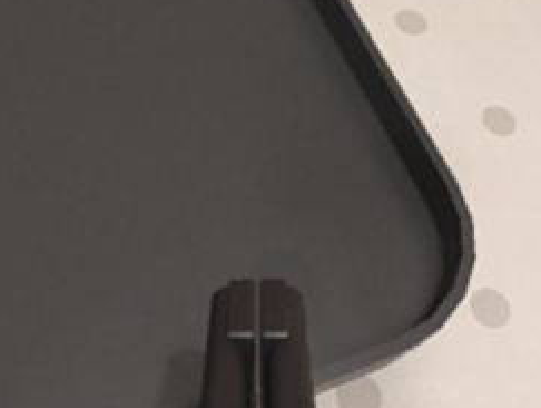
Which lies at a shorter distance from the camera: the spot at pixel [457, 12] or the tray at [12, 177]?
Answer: the tray at [12, 177]
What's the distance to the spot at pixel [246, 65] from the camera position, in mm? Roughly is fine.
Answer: approx. 243 mm
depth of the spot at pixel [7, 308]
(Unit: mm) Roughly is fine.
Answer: approx. 183 mm
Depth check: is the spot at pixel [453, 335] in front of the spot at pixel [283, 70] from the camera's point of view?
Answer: yes
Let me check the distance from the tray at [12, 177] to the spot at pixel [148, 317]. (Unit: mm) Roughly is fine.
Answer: approx. 68 mm
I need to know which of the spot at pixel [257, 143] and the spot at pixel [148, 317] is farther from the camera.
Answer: the spot at pixel [257, 143]
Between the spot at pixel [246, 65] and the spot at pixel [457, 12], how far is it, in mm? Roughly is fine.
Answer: approx. 103 mm
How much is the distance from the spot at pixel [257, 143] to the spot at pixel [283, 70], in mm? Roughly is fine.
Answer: approx. 37 mm
